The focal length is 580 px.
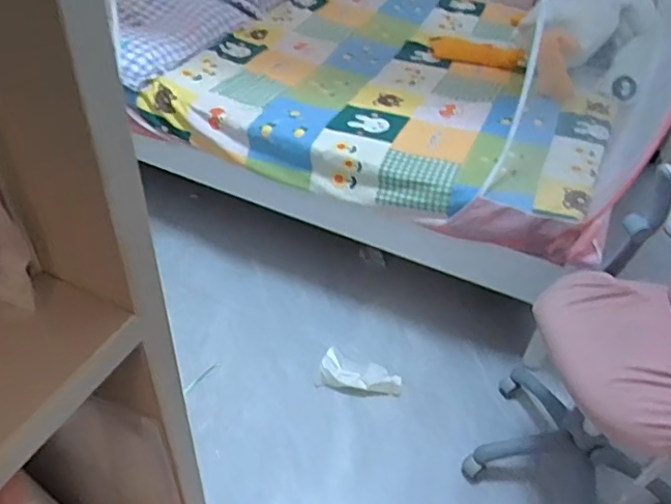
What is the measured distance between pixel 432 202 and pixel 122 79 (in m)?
1.024

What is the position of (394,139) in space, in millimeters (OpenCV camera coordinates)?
(164, -314, 1624)

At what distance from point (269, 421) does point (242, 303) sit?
0.447 m

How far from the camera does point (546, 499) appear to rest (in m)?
1.572

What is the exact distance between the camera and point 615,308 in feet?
4.688

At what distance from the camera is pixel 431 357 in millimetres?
1903

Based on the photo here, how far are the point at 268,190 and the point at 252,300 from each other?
1.407 feet

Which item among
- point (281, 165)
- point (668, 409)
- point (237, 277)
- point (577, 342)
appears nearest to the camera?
point (668, 409)

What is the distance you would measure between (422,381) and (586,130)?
922 millimetres

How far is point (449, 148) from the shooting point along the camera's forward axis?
155.5 centimetres

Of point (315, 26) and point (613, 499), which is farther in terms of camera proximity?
point (315, 26)

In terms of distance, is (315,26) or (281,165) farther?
(315,26)

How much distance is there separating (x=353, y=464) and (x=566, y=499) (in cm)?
57.9

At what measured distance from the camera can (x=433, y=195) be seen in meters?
1.648

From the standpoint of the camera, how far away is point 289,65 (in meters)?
1.882

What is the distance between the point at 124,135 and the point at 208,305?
60.2 centimetres

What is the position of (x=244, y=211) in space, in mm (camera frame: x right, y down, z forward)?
(-353, -159, 2263)

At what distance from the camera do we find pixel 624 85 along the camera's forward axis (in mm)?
1493

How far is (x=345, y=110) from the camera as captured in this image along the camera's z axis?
1745 millimetres

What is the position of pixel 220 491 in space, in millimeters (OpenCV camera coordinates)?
(-280, 579, 1407)

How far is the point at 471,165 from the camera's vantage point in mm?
1684

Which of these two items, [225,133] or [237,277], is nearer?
[225,133]

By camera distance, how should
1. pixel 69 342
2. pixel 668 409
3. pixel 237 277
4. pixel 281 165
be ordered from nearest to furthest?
pixel 69 342, pixel 668 409, pixel 281 165, pixel 237 277
